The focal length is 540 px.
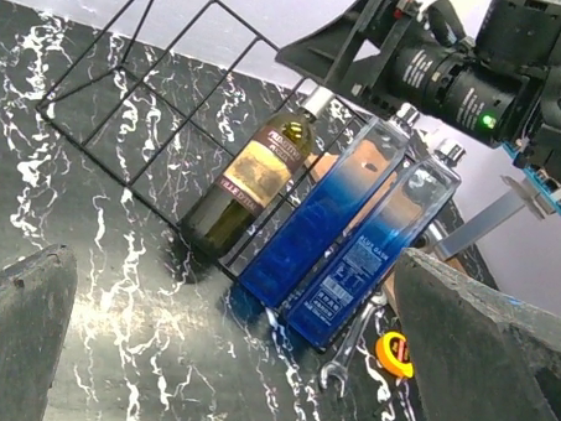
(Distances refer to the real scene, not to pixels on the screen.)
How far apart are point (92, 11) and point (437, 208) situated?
0.630 metres

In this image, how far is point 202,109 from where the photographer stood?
895 mm

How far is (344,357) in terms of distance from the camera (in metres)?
0.729

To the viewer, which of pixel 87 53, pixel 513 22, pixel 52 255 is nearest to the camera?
pixel 52 255

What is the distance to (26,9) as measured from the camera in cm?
81.4

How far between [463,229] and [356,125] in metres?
0.365

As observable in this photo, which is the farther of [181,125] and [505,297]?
[181,125]

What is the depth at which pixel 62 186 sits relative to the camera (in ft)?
2.137

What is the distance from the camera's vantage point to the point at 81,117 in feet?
2.419

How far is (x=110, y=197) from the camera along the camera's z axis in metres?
0.683

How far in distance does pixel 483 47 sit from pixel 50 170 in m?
0.513

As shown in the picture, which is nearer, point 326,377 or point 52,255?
point 52,255

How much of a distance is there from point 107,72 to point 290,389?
54.7 centimetres

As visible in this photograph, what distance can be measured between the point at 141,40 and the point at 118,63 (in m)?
0.093

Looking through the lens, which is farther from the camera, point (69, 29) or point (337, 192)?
point (69, 29)

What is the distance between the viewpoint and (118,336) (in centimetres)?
57.6

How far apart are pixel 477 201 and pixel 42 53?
2.833 feet

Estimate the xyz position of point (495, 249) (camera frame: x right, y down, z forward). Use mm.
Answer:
(414, 74, 1066)

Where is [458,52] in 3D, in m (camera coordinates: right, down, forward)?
(0.145, -0.130, 0.445)

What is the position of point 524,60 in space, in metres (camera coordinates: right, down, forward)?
(0.177, -0.110, 0.397)

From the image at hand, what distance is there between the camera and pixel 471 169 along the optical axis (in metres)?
1.152

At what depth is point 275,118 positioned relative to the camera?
69.1cm

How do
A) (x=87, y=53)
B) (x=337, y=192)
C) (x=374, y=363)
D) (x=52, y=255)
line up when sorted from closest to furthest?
1. (x=52, y=255)
2. (x=337, y=192)
3. (x=374, y=363)
4. (x=87, y=53)
